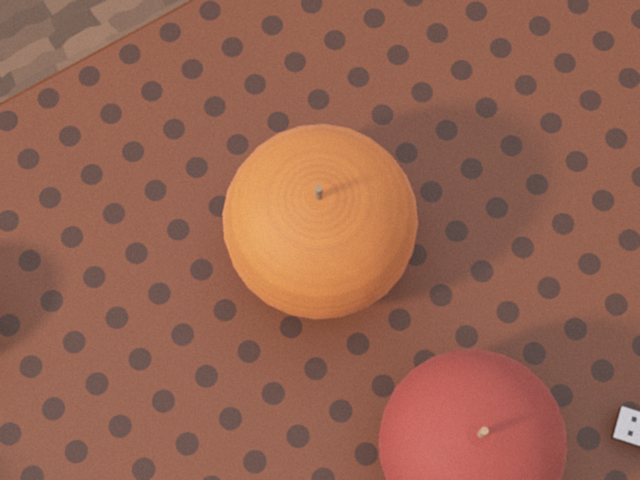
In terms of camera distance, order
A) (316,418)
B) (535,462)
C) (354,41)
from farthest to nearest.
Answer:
1. (354,41)
2. (316,418)
3. (535,462)

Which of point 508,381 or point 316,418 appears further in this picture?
point 316,418

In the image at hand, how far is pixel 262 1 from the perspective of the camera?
52.0 cm

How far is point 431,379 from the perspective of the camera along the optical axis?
431mm

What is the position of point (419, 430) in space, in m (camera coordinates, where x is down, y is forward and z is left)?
(0.062, 0.423, -0.033)

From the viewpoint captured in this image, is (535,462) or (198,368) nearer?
(535,462)

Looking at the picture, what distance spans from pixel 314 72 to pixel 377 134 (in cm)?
3.6

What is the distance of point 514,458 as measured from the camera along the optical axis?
0.417 meters

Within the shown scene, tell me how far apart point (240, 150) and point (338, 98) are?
44mm

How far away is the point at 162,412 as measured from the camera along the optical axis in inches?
18.90

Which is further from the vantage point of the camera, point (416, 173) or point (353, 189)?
point (416, 173)

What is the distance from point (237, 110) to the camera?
50.9 cm

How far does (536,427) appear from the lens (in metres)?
0.422

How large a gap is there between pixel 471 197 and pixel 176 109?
0.396 ft

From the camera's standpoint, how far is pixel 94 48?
1.335 meters

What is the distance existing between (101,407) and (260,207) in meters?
0.105

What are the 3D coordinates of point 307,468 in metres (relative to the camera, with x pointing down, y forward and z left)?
(0.084, 0.474, 0.005)

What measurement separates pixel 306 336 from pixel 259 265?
55 millimetres

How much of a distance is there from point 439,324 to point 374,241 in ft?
0.214

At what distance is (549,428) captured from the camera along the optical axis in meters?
0.426

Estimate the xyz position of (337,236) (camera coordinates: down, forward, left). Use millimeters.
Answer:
(-1, 431, -6)

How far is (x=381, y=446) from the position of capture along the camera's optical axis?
17.35 inches

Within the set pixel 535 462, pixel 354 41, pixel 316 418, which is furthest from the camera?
pixel 354 41
